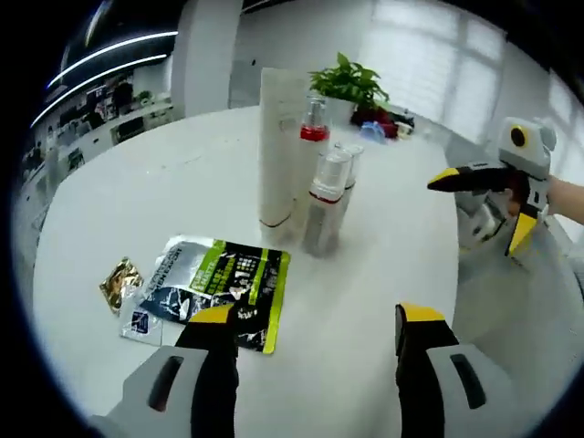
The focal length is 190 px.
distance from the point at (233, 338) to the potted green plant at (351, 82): 1.01 meters
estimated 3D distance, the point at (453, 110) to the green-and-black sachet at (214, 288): 2.39 meters
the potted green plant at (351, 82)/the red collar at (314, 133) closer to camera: the red collar
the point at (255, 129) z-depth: 0.59 meters
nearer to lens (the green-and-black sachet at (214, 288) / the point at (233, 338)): the point at (233, 338)
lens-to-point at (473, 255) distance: 0.26 meters
